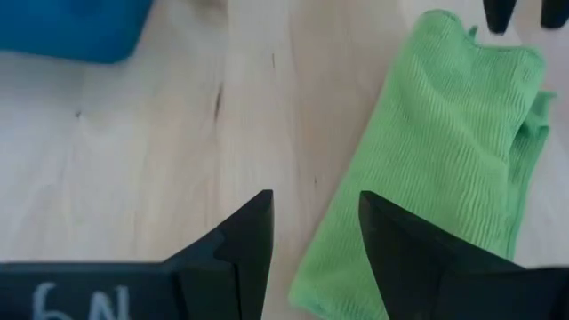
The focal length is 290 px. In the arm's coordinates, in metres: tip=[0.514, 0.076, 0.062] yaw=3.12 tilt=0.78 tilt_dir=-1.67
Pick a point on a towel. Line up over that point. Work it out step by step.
Towel: pixel (444, 160)
Spot straight below the gripper: (295, 237)
Error right in the picture: about 0.080 m
Error up in the picture: about 0.037 m
Picture right, in the arm's axes = (cos(yaw), sin(yaw)) = (cos(3.12), sin(3.12)) = (-1.000, 0.022)
Picture up, in the arm's axes = (-sin(yaw), cos(yaw)) = (-0.022, -1.000)
Move = error right * picture right + error up * picture up = 0.080 * (-1.000, 0.022) + 0.037 * (-0.022, -1.000) = (-0.081, -0.035) m
Goal = tip + move = (0.514, 0.076) + (-0.081, -0.035) = (0.433, 0.041) m
Distance to move = sqrt((-0.081)^2 + (-0.035)^2) = 0.088 m
Lined up already (within 0.02 m)? 0.088 >= 0.02, so no
